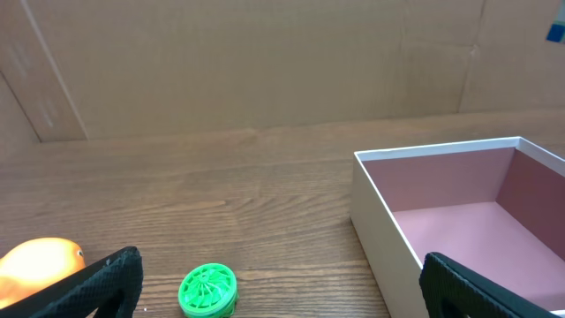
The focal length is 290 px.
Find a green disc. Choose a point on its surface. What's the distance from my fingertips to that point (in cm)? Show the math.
Where the fingertips would meet: at (280, 261), depth ≈ 9.5 cm
Green disc: at (207, 290), depth ≈ 24.7 cm
Ahead = object depth − fingertip depth = 24.7 − 9.5 = 15.2 cm
Right of the fingertips ≈ -6.5 cm
Down from the fingertips ≈ 7.9 cm
Distance = √(ahead² + right² + down²) = √(15.2² + (-6.5)² + 7.9²) = 18.3 cm
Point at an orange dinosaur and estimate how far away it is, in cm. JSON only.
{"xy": [36, 264], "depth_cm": 25.8}
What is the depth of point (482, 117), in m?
0.581
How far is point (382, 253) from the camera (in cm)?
24.5
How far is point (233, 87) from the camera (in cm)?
56.1
